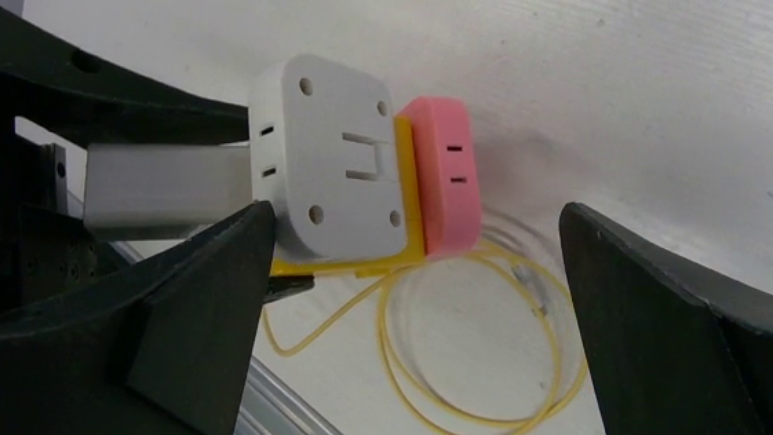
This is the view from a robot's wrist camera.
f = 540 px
Question: From this photo, how wide is the pink plug at (442, 174)? Use cm.
Answer: Roughly 2.3 centimeters

Question: Which of the white adapter at (332, 158) and the pink plug at (442, 174) is at the greater distance from the camera?
Answer: The pink plug

Question: So how long's the pink plug at (442, 174)? Use cm.
Answer: Roughly 5.8 centimeters

